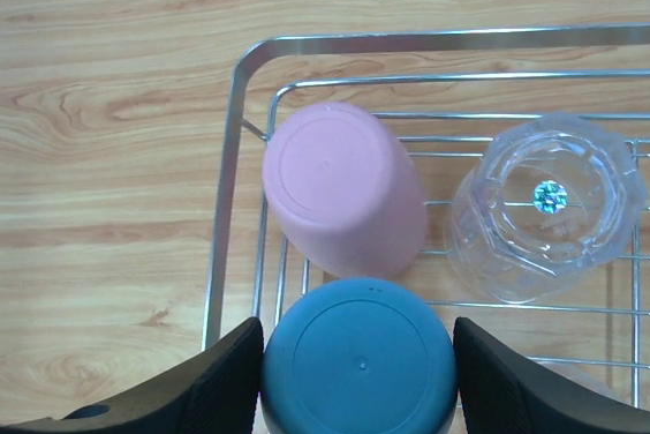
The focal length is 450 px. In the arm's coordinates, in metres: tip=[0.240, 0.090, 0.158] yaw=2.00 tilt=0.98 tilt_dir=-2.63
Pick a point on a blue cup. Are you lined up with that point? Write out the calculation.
Blue cup: pixel (360, 372)
Spot straight below the gripper: (360, 330)
Offset right in the image ≈ 0.004 m
Offset up in the image ≈ -0.011 m
Image right, in the arm's axes = (cos(yaw), sin(yaw)) = (cos(2.00), sin(2.00)) = (-0.416, 0.909)
Image up, in the arm's axes = (-sin(yaw), cos(yaw)) = (-0.909, -0.416)
Move = offset right * image right + offset up * image up = 0.004 * (-0.416, 0.909) + (-0.011) * (-0.909, -0.416) = (0.008, 0.008) m
New position = tip + move = (0.240, 0.090) + (0.008, 0.008) = (0.248, 0.098) m
Distance to move = sqrt(0.008^2 + 0.008^2) = 0.011 m
Lined up (within 0.02 m)? 0.011 < 0.02, so yes
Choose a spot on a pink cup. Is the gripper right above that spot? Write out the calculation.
Pink cup: pixel (341, 184)
Spot straight below the gripper: (360, 330)
Offset right in the image ≈ -0.007 m
Offset up in the image ≈ 0.054 m
Image right, in the arm's axes = (cos(yaw), sin(yaw)) = (cos(2.00), sin(2.00)) = (-0.416, 0.909)
Image up, in the arm's axes = (-sin(yaw), cos(yaw)) = (-0.909, -0.416)
Move = offset right * image right + offset up * image up = -0.007 * (-0.416, 0.909) + 0.054 * (-0.909, -0.416) = (-0.046, -0.029) m
New position = tip + move = (0.240, 0.090) + (-0.046, -0.029) = (0.194, 0.061) m
Distance to move = sqrt((-0.046)^2 + (-0.029)^2) = 0.054 m
Lined up (within 0.02 m)? 0.054 >= 0.02, so no
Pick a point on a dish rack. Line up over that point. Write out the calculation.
Dish rack: pixel (643, 329)
Spot straight below the gripper: (360, 330)
Offset right in the image ≈ 0.157 m
Offset up in the image ≈ -0.004 m
Image right, in the arm's axes = (cos(yaw), sin(yaw)) = (cos(2.00), sin(2.00)) = (-0.416, 0.909)
Image up, in the arm's axes = (-sin(yaw), cos(yaw)) = (-0.909, -0.416)
Move = offset right * image right + offset up * image up = 0.157 * (-0.416, 0.909) + (-0.004) * (-0.909, -0.416) = (-0.062, 0.144) m
New position = tip + move = (0.240, 0.090) + (-0.062, 0.144) = (0.178, 0.234) m
Distance to move = sqrt((-0.062)^2 + 0.144^2) = 0.157 m
Lined up before moving (within 0.02 m)? 0.157 >= 0.02, so no
